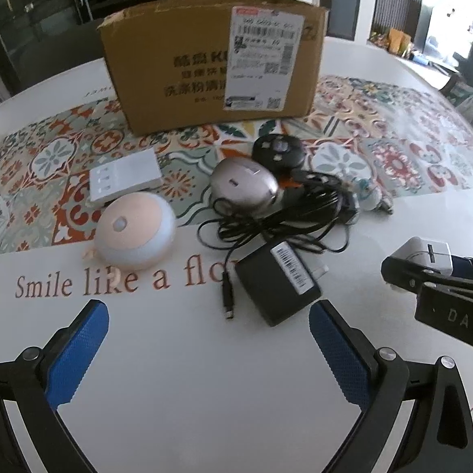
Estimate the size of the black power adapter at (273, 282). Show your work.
Actual span ~ 4.3 cm
Opposite edges: (250, 298), (304, 263)
Apparent span = sqrt((304 - 250)**2 + (298 - 263)**2) = 64 px
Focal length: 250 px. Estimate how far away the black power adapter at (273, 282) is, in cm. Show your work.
Depth = focal length * actual span / apparent span = 250 * 4.3 / 64 = 16.8 cm
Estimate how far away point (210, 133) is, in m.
0.283
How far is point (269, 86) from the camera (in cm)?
24.1
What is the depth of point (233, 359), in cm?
16.3
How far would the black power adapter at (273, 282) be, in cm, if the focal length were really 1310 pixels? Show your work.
Depth = focal length * actual span / apparent span = 1310 * 4.3 / 64 = 88.0 cm
